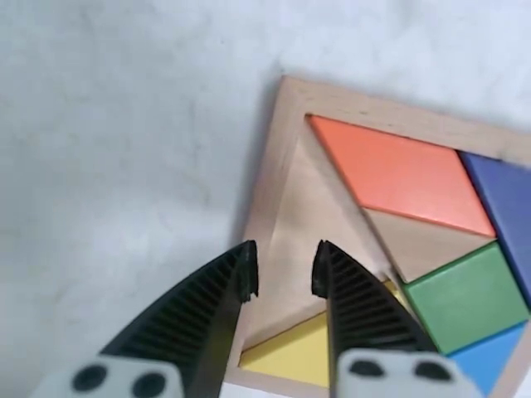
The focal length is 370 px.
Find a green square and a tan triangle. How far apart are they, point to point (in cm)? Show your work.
Green square: pixel (469, 300), depth ≈ 13.1 cm
Tan triangle: pixel (419, 246), depth ≈ 12.7 cm
Gap in the image plane ≈ 2.7 cm
Depth gap = 13.1 − 12.7 = 0.4 cm
Total distance = √(gap in the image plane² + depth gap²) = √(2.7² + 0.4²) = 2.7 cm
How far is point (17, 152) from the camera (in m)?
0.132
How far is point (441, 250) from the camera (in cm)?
12.7
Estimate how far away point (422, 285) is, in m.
0.130
